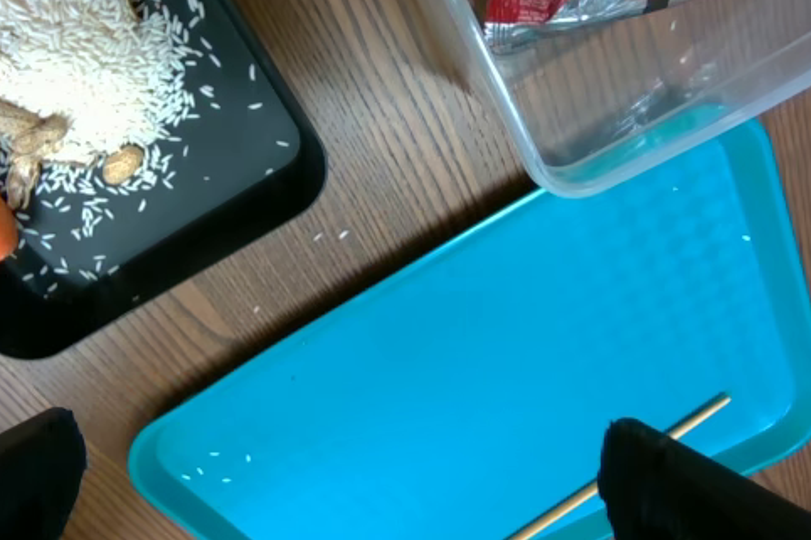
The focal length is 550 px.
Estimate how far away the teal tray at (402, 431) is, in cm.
34.2
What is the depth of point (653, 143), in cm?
19.6
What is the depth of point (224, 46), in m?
0.245
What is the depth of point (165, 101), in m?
0.251
